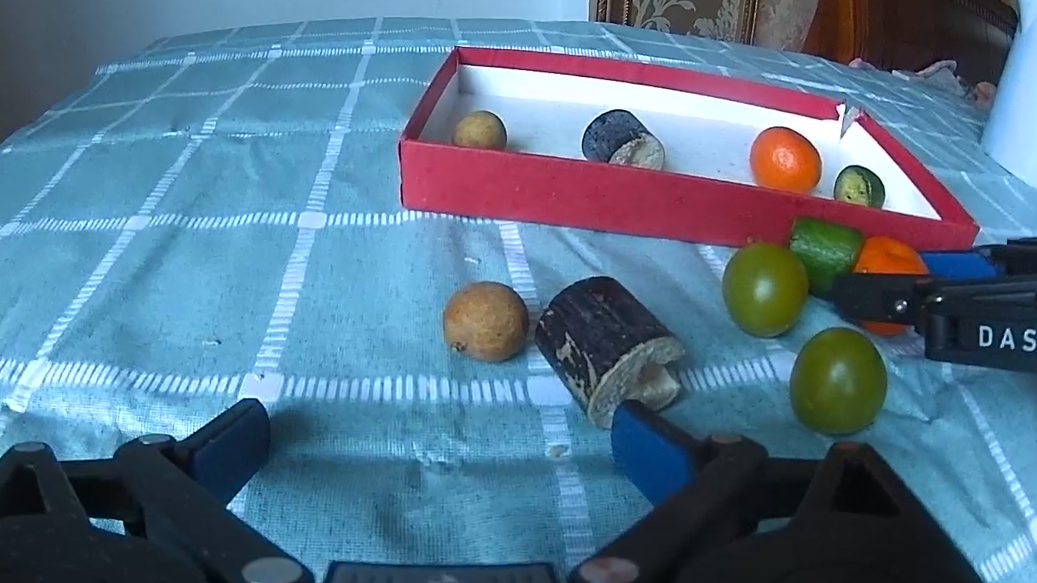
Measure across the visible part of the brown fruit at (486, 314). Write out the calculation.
Real span ~ 2.6 cm
Endpoints: (486, 281), (486, 362)
Apparent span = 362 - 281 = 81 px
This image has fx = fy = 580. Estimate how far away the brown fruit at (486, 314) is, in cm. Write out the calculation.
Depth = focal length * real span / apparent span = 580 * 2.6 / 81 = 18.6 cm
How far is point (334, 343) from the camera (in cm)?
19.2
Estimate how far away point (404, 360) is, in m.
0.186
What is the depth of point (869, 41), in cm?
97.5
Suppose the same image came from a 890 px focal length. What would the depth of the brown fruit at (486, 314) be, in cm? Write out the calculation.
Depth = focal length * real span / apparent span = 890 * 2.6 / 81 = 28.6 cm
